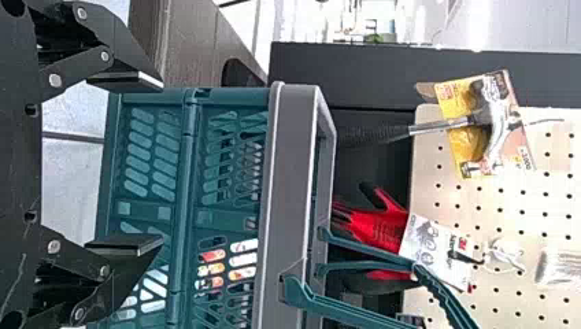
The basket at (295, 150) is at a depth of 20.0 cm.
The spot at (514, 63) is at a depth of 48.5 cm.
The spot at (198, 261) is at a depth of 25.1 cm.
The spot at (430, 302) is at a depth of 44.9 cm.
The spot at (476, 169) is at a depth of 37.4 cm.
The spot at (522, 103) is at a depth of 47.7 cm.
